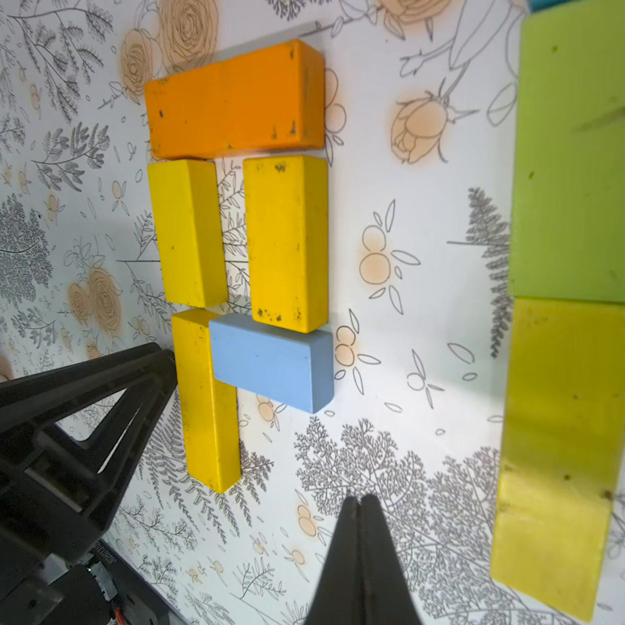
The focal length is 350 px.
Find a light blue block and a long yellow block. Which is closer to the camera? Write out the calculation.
Light blue block: at (272, 361), depth ≈ 14.7 cm
Long yellow block: at (577, 344), depth ≈ 8.8 cm
Depths: 8.8 < 14.7
Closer: long yellow block
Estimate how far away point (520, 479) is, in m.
0.104
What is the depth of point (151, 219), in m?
0.195
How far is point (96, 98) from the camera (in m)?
0.196
